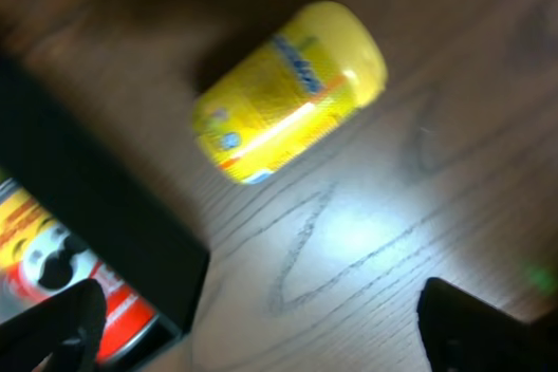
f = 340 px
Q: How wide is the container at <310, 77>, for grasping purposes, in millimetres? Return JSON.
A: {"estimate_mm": 53}
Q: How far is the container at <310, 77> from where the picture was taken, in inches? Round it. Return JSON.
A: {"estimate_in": 6}
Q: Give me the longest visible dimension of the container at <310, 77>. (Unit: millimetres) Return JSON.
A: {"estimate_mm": 94}
